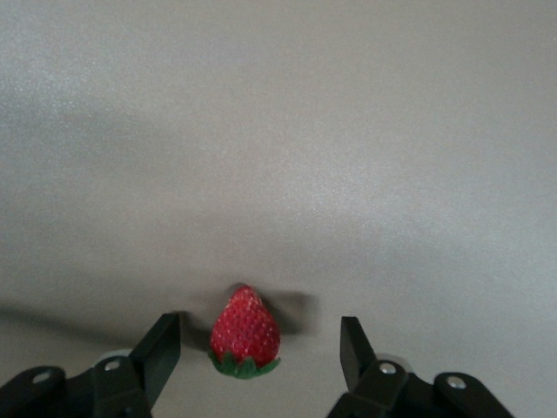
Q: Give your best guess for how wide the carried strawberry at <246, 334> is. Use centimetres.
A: Around 2.8 cm
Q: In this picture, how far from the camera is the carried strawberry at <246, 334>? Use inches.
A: Around 5.3 in
